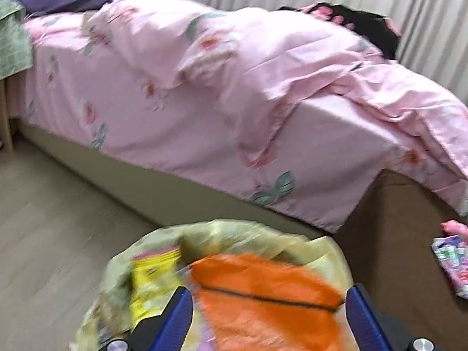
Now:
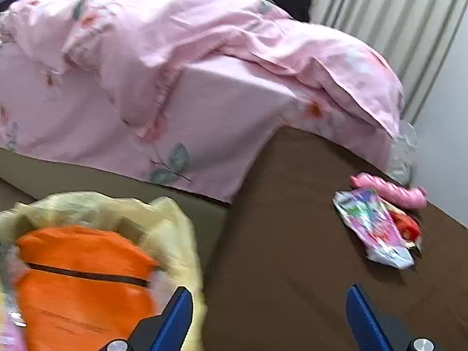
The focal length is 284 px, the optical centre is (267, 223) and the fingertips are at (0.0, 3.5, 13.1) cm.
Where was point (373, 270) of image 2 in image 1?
[458, 303]
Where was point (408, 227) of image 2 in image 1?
out of view
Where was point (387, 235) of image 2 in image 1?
out of view
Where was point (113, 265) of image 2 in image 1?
[302, 294]
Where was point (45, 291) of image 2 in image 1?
[223, 312]
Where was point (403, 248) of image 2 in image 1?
out of view
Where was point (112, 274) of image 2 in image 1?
[300, 301]
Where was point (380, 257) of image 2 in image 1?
[465, 293]
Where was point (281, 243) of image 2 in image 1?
[403, 279]
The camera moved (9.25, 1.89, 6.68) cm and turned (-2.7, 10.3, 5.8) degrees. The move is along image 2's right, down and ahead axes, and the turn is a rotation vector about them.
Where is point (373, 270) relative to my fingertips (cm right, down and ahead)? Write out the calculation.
In image 1: (458, 303)
Lens distortion: too large to triangulate
Depth by eye ≈ 27.1 cm
Right of the camera ≈ 10.7 cm
Down from the camera ≈ 4.8 cm
From the fingertips = (right, down, depth) - fingertips = (10.7, 4.8, 27.1) - (0.0, 3.5, 13.1) = (10.7, 1.3, 14.0) cm
If I closed now, would that point be between the fingertips? no
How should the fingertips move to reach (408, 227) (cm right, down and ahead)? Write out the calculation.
In image 1: out of view, so can't triangulate
Depth by eye ≈ 30.1 cm
Right of the camera ≈ 16.4 cm
Down from the camera ≈ 0.5 cm
From the fingertips = (right, down, depth) - fingertips = (16.4, 0.5, 30.1) - (0.0, 3.5, 13.1) = (16.4, -3.0, 17.0) cm
If I closed now, would that point be between the fingertips? no
